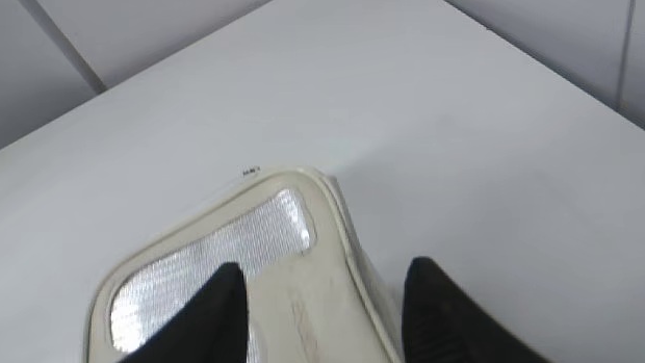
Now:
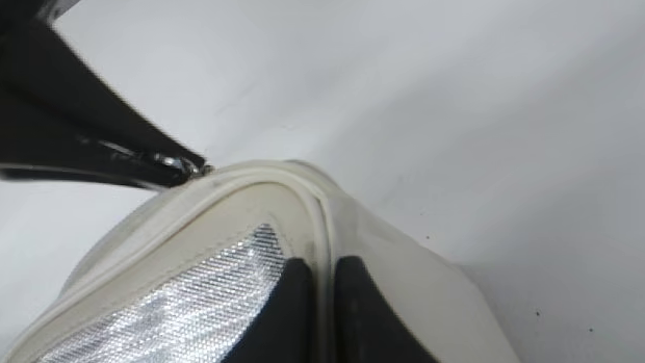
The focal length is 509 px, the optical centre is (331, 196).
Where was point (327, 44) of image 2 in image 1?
[262, 151]
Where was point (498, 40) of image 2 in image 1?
[368, 152]
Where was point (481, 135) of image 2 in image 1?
[357, 203]
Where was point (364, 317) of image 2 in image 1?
on the gripper
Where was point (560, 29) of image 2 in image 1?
[400, 147]
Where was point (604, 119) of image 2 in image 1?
[422, 193]
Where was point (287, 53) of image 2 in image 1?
[234, 157]
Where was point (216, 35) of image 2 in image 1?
[180, 144]
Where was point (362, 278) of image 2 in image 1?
on the gripper
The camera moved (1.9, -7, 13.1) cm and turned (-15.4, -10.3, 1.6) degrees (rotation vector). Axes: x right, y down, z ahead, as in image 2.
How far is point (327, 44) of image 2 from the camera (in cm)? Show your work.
Same point in image 1: (262, 151)
Lens distortion: small
Corrected for the turn = (262, 151) rotated by (15.4, 10.3, -1.6) degrees = (350, 8)
Parallax in y = 8 - 44 = -36 px
Pixels from centre = 8 - 196 = -188 px
Depth = (focal length · move down - pixels from centre · move ahead) / parallax = (509 · (-7) - (-188) · 13.1) / (-36) = (-3563 - (-2462.8)) / (-36) = -1100.2 / (-36) = 30.6 cm
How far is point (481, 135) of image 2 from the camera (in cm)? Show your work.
Same point in image 1: (357, 203)
Lens distortion: small
Corrected for the turn = (357, 203) rotated by (15.4, 10.3, -1.6) degrees = (452, 59)
Parallax in y = 59 - 135 = -76 px
Pixels from centre = 59 - 196 = -137 px
Depth = (focal length · move down - pixels from centre · move ahead) / parallax = (509 · (-7) - (-137) · 13.1) / (-76) = (-3563 - (-1794.7)) / (-76) = -1768.3 / (-76) = 23.3 cm
